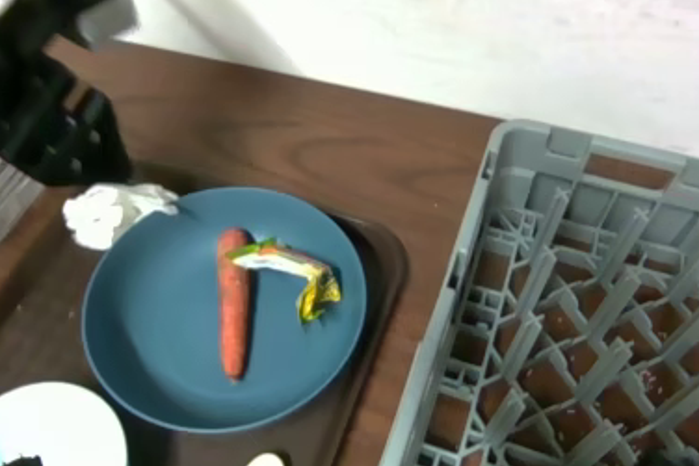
The dark-blue plate at [147, 325] narrower than 15 cm? Answer in JSON.
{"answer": false}
Does the carrot need moving right or left to be centred horizontally in the frame? Answer in JSON.
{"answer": "right"}
Work out the camera-relative left/right, up/down and forward/back move that takes the carrot at [231, 273] to the spot where the dark-blue plate at [147, 325] is. Report lengths in cm. Use signs: + is right and down and forward. Answer in JSON.
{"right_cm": -6.5, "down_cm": 4.0, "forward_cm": 0.4}
